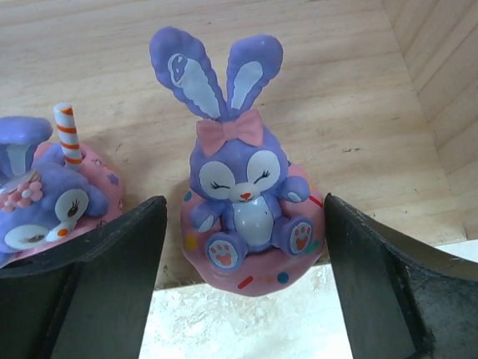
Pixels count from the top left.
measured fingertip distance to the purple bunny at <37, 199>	8.0 centimetres.
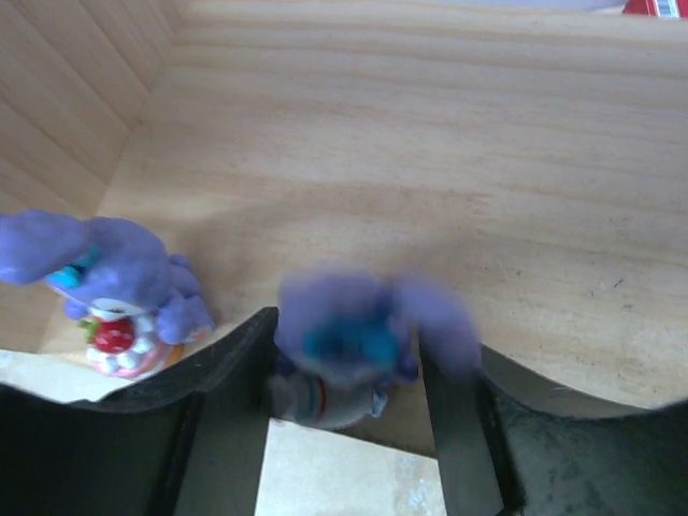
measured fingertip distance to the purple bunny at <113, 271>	7.5 centimetres.
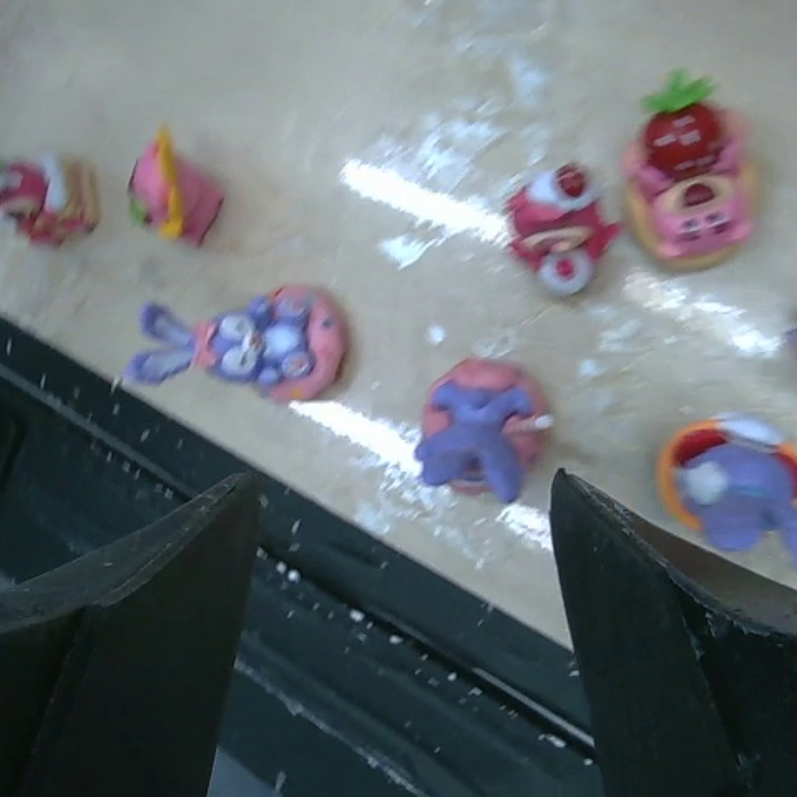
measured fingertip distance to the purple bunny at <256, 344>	19.5 centimetres.
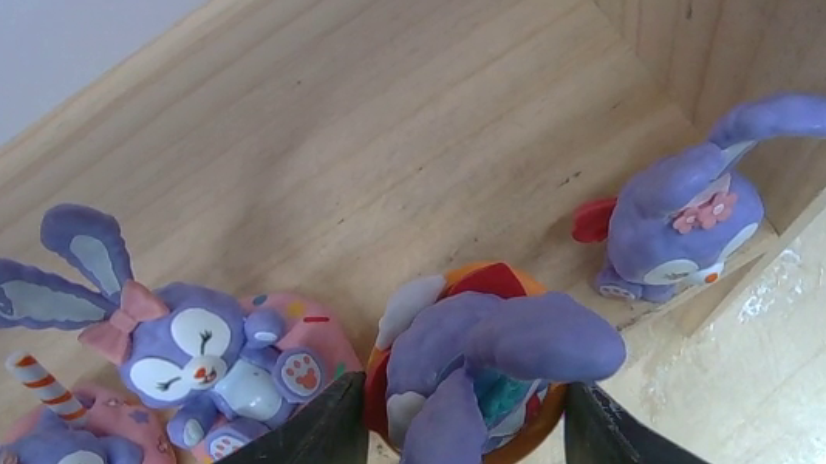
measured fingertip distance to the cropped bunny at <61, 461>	11.2 centimetres.
